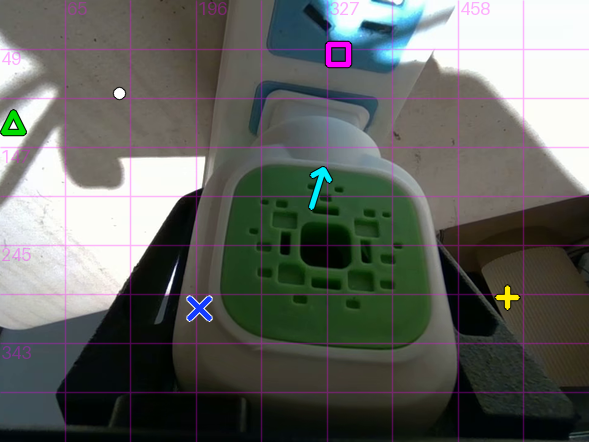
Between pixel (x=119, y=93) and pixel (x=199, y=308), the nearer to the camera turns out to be pixel (x=199, y=308).
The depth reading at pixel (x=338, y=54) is 4.9 inches.
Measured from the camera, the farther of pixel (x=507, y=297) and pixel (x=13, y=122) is pixel (x=507, y=297).
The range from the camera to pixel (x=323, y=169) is 3.5 inches.
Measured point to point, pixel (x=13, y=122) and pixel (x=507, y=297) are 45.8 inches apart.
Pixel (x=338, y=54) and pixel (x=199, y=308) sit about 3.6 inches from each other.
